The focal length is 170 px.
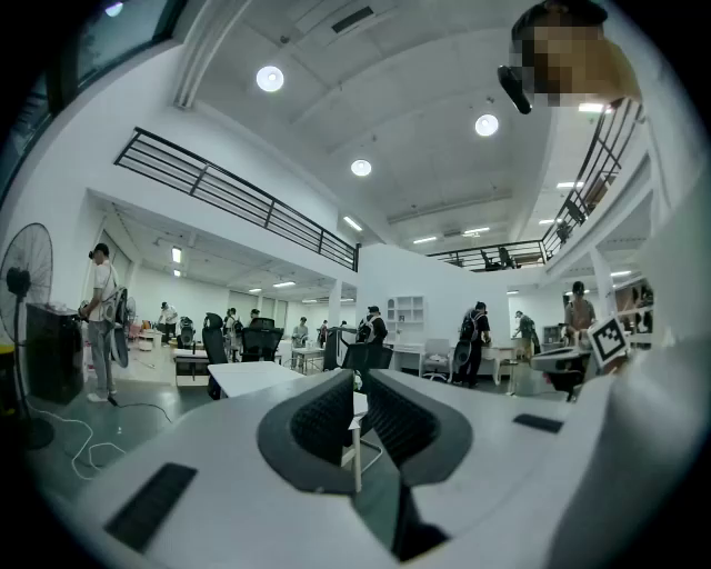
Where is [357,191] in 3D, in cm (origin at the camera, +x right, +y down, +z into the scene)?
(-2.3, -340.2, 565.8)

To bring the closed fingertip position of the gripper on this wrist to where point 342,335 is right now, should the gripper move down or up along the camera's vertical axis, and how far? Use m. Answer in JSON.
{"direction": "down", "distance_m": 1.051}

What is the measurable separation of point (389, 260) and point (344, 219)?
10.732 feet

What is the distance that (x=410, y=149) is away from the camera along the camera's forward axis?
161.34 inches

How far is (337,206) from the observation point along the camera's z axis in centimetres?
514.1

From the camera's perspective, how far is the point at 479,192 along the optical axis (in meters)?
5.174

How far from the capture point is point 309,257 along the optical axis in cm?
381.1

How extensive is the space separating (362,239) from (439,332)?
5.597m

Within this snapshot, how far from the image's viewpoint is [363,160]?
143.50 inches

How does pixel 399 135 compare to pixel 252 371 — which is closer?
pixel 252 371

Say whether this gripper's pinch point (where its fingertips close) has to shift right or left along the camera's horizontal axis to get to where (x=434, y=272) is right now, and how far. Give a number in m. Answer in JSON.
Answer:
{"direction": "right", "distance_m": 1.866}

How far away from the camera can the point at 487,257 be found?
4750mm

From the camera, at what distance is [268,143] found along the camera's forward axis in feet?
9.490

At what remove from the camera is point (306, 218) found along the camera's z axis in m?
3.878

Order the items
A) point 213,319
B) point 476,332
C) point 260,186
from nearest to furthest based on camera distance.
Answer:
1. point 213,319
2. point 476,332
3. point 260,186

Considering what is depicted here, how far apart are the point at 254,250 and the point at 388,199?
550.2 cm

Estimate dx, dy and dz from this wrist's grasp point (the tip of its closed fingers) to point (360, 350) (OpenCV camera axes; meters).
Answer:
(0.018, 0.573, 1.409)

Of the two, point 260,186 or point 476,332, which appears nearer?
point 476,332

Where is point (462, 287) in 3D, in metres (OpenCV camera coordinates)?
(2.398, 0.063, 3.464)

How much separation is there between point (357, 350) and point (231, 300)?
553.6cm

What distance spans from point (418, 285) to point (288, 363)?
3742mm

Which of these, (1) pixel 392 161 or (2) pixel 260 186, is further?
(1) pixel 392 161

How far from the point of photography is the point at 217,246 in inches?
116.63

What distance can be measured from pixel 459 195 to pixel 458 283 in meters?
4.382

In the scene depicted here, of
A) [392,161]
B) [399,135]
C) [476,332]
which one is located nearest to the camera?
[476,332]

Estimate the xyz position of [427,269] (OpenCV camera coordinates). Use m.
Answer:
(1.723, -0.374, 3.971)

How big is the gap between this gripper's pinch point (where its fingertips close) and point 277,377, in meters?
1.296
